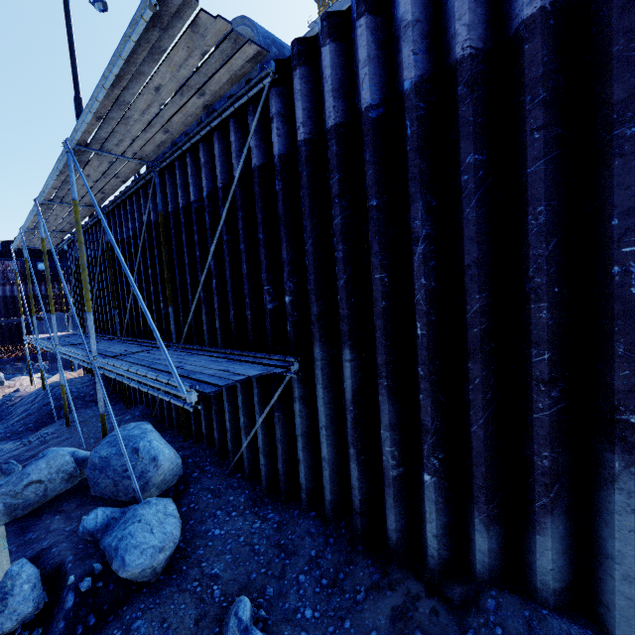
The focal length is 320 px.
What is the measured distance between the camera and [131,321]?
9328 mm

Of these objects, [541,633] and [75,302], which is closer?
[541,633]

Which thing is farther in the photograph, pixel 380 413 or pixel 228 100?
pixel 228 100

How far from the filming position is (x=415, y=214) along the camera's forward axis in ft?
10.4

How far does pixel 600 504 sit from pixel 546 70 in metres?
3.37

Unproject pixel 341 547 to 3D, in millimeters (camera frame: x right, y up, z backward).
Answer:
(313, -2959, -4090)

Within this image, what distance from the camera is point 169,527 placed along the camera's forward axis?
14.4 feet

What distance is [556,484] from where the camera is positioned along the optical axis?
2.64m

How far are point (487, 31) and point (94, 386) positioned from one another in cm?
1398

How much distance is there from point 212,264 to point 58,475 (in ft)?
14.7

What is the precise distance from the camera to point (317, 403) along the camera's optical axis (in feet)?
14.4

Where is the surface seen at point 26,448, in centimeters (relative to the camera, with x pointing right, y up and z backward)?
(-735, -332, -802)

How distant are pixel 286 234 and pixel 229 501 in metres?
4.48

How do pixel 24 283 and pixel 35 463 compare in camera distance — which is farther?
pixel 24 283

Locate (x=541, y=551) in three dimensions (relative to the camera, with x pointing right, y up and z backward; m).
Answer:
(1.93, -2.02, -2.74)

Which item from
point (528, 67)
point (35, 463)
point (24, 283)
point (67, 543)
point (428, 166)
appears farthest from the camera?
point (24, 283)

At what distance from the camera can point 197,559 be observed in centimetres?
436

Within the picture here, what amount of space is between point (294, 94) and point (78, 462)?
719 cm

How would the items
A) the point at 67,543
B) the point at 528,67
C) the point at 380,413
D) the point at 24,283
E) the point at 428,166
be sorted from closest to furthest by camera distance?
the point at 528,67 → the point at 428,166 → the point at 380,413 → the point at 67,543 → the point at 24,283

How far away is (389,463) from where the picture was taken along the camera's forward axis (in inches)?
146

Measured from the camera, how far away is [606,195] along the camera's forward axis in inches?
88.9

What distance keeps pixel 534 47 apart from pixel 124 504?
7507mm

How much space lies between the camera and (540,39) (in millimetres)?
2387
